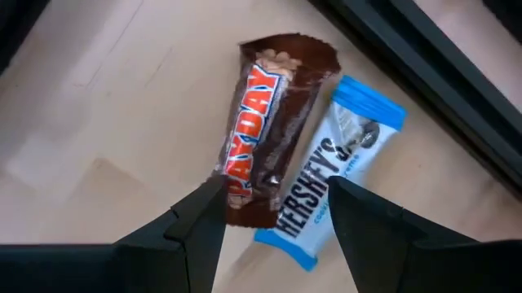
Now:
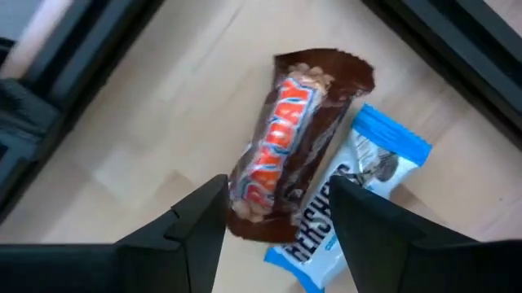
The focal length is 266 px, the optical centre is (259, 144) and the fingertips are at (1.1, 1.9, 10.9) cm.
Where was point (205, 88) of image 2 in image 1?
[126, 69]
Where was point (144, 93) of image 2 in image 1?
[57, 76]
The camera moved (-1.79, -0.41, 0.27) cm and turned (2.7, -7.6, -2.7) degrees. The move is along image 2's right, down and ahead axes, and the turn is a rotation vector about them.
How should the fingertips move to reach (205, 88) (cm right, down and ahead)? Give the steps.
Match in image 1: (126, 69)
Lens distortion: small
Without the rotation = (126, 69) rotated by (-2.7, 7.6, 2.7) degrees = (172, 81)
Shift in x = 172 − 205 = -33 px
Pixels from centre = 172 − 259 = -87 px
Depth = (focal length × move right − pixels from centre × move ahead) / shift = (266 × (-1.79) − (-87) × 0.27) / (-33) = (-476.14 − (-23.49)) / (-33) = -452.65 / (-33) = 13.7 cm
Right of the camera = (x − centre x) × depth / focal length = (205 − 259) × 13.7 / 266 = -2.8 cm
Down from the camera = (y − centre y) × depth / focal length = (88 − 144) × 13.7 / 266 = -2.9 cm
Offset = (right, down, depth) − fingertips = (-2.8, -2.9, 13.7) − (1.1, 1.9, 10.9) = (-3.9, -4.8, 2.8) cm
Would closing now pinch that exact spot? no
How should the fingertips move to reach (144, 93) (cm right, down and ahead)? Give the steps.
Match in image 1: (57, 76)
Lens distortion: small
Without the rotation = (57, 76) rotated by (-2.7, 7.6, 2.7) degrees = (112, 87)
Shift in x = 112 − 144 = -32 px
Pixels from centre = 112 − 259 = -147 px
Depth = (focal length × move right − pixels from centre × move ahead) / shift = (266 × (-1.79) − (-147) × 0.27) / (-32) = (-476.14 − (-39.69)) / (-32) = -436.45 / (-32) = 13.6 cm
Right of the camera = (x − centre x) × depth / focal length = (144 − 259) × 13.6 / 266 = -5.9 cm
Down from the camera = (y − centre y) × depth / focal length = (93 − 144) × 13.6 / 266 = -2.6 cm
Offset = (right, down, depth) − fingertips = (-5.9, -2.6, 13.6) − (1.1, 1.9, 10.9) = (-7.0, -4.5, 2.7) cm
Would closing now pinch that exact spot? no
